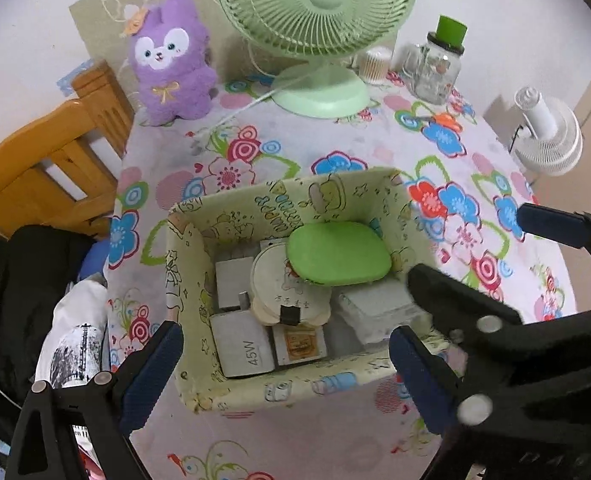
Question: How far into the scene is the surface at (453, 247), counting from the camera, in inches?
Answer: ~11.3in

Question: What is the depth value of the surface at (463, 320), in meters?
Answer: ~0.064m

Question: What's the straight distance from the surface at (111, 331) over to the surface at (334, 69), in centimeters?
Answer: ~54.9cm

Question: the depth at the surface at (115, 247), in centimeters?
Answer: ~28.6cm

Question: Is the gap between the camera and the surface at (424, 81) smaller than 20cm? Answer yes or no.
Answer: No

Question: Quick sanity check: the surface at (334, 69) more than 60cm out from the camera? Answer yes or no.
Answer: No

